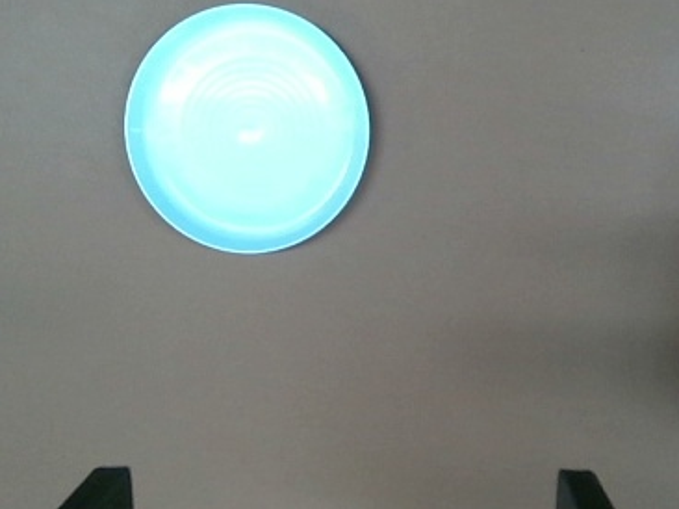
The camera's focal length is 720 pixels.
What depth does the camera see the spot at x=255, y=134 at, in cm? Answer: ~55.5 cm.
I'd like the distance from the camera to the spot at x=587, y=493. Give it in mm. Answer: ~135 mm.
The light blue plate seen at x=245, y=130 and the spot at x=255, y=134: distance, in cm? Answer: ~0.8 cm.
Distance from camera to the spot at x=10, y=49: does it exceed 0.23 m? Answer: Yes.
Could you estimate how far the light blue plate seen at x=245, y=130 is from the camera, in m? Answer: ~0.555 m.
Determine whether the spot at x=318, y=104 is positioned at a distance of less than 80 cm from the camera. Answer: Yes.
